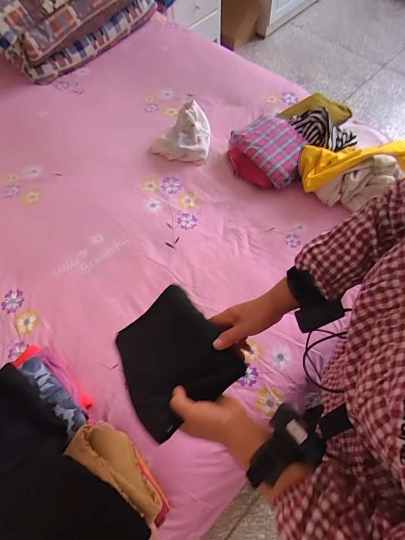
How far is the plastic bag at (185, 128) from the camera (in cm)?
106.7
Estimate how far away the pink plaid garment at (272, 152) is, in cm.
101.0
